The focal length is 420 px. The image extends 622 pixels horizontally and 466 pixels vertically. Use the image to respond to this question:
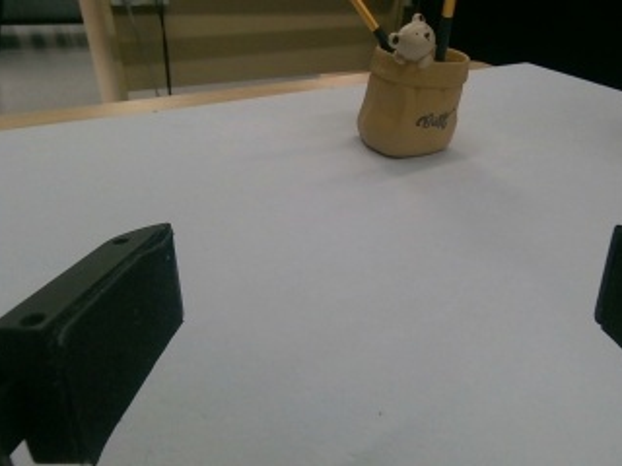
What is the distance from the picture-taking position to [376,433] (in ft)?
0.504

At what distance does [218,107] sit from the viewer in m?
0.423

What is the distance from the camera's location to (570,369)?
0.584 feet

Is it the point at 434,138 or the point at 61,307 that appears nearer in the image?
the point at 61,307

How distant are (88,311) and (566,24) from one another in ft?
4.788

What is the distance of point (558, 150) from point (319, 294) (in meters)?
0.306

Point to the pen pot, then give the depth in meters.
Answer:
[411, 103], 0.319 meters

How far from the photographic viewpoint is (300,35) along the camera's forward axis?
1.715 m

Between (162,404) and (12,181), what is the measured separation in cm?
21.0

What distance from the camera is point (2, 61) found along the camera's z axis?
2.876m

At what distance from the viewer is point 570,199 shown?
30.6 cm

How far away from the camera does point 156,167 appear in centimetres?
31.3

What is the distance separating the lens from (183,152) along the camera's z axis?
1.099ft

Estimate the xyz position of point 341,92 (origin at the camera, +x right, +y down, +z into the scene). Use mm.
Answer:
(36, -162, 484)

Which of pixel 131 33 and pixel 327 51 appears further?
pixel 327 51

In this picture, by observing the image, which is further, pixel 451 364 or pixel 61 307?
pixel 451 364

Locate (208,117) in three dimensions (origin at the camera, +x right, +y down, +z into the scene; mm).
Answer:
(-94, -107, 399)

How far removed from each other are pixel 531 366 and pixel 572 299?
0.059 metres
